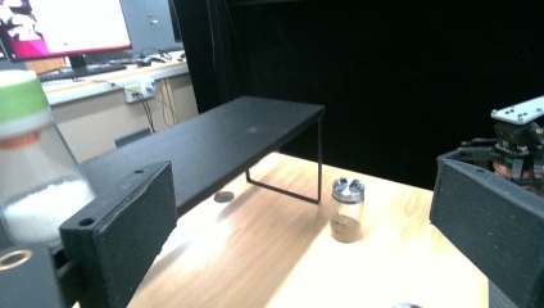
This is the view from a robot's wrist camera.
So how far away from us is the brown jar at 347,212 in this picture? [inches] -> 19.7 in.
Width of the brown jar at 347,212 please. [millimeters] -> 56 mm.
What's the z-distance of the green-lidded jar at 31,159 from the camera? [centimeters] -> 20.9 cm.
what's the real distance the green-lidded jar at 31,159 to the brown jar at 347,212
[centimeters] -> 44.2 cm.
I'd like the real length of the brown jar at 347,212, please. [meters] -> 0.125 m.
